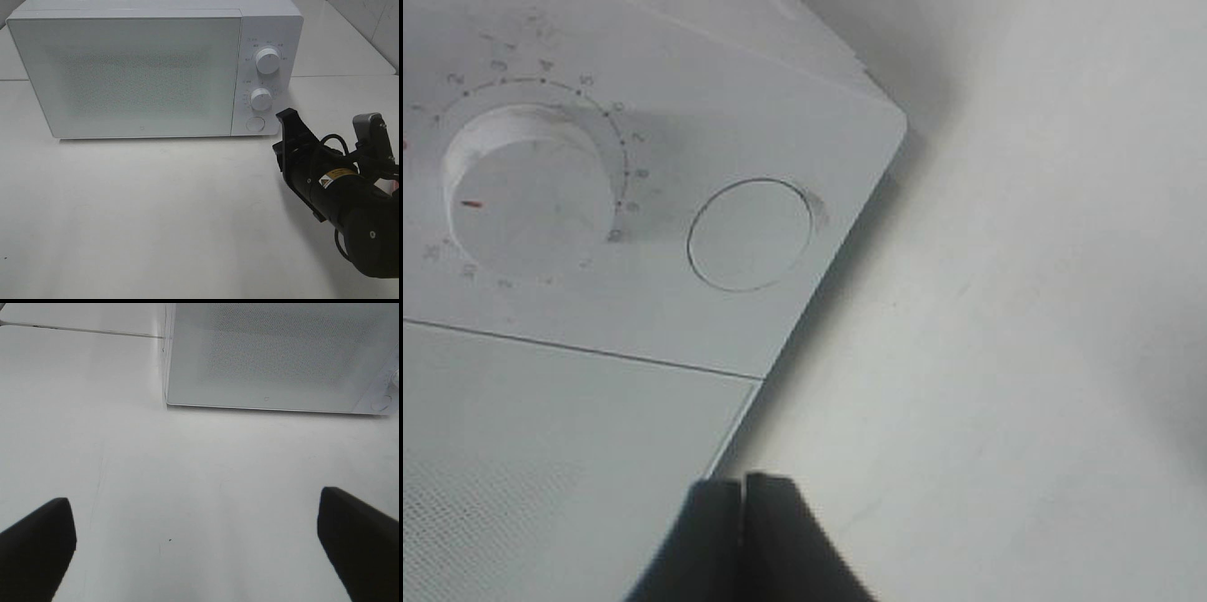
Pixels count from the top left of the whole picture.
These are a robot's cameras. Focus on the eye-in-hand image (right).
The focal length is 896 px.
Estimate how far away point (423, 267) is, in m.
0.215
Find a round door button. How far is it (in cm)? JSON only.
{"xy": [757, 233], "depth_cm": 23.8}
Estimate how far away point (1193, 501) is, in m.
0.164
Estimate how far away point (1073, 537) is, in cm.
18.5
